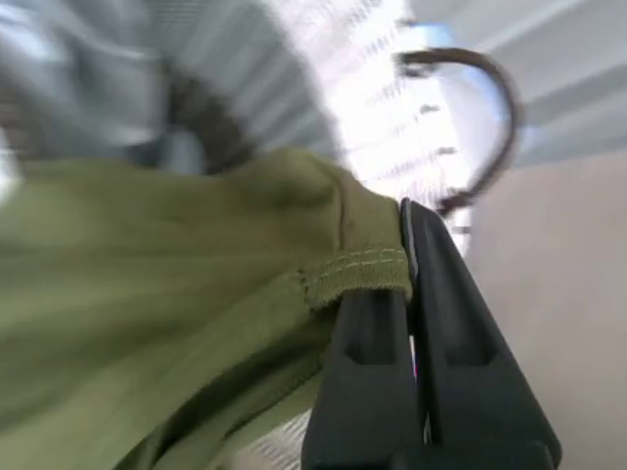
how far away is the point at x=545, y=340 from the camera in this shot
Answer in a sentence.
The depth of the point at x=545, y=340 is 31.9 inches.
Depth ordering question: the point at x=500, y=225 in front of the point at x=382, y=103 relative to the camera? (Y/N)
N
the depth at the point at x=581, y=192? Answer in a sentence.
The distance from the camera to the point at x=581, y=192 is 36.2 inches.
